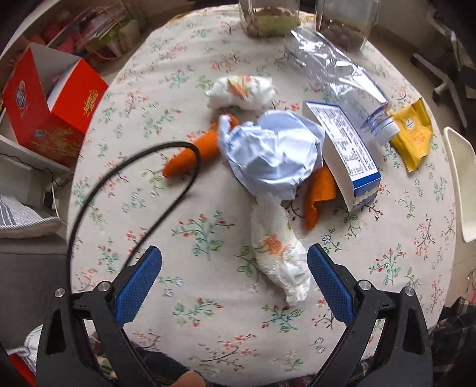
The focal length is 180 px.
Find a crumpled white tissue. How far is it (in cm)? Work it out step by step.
Location: (280, 256)
Edge pixels: (256, 261), (298, 239)
Size in pixels = √((298 - 256)² + (261 - 239)²) = 47 px
Physical size ≈ 3.9 cm
Depth = focal length · physical size / size in pixels = 180 · 3.9 / 47 = 14.9 cm
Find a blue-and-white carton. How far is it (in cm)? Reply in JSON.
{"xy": [345, 148], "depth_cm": 13.1}
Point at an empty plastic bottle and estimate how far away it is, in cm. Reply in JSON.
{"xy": [333, 71], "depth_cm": 14.7}
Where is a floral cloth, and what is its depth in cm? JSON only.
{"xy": [208, 342], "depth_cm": 14.3}
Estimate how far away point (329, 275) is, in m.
0.079
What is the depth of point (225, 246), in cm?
16.1
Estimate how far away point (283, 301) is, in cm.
14.4
